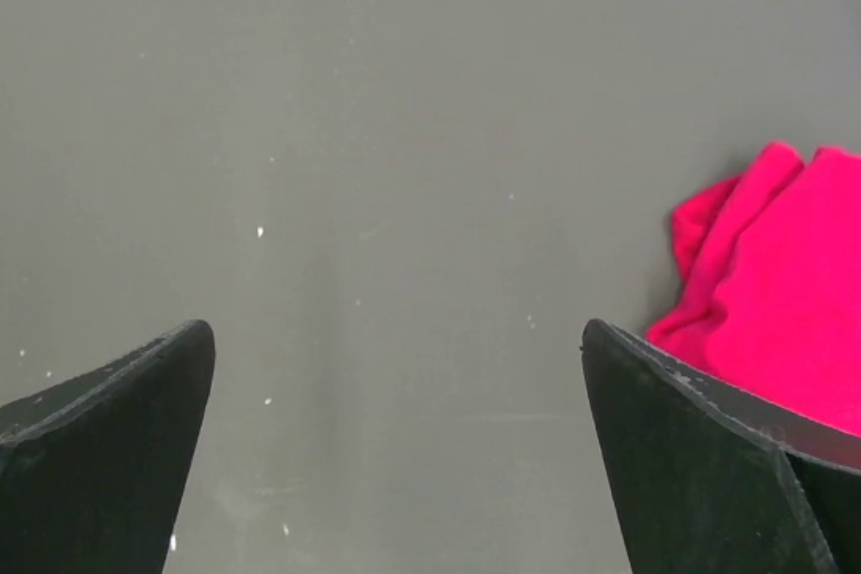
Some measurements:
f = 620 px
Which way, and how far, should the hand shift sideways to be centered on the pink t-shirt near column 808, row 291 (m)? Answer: 0.238 to the right
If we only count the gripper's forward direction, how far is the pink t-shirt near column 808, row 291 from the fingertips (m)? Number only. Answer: 0.132
